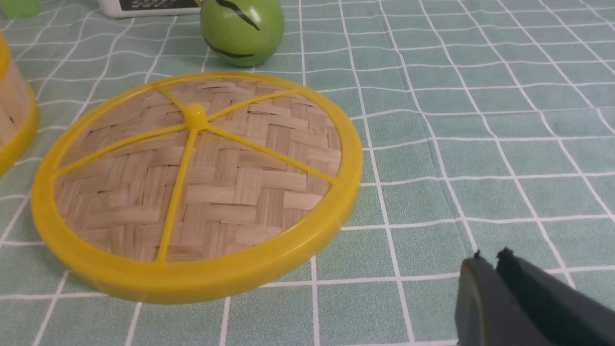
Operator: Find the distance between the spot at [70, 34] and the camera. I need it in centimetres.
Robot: Roughly 50.6 centimetres from the viewpoint.
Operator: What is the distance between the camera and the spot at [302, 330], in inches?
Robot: The camera is 9.2 inches from the spot at [302, 330].
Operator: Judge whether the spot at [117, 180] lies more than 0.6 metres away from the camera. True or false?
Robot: False.
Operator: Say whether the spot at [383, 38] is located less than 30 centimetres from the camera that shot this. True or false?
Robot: False.
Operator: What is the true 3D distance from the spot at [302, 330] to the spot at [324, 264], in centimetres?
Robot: It's about 4.3 centimetres.
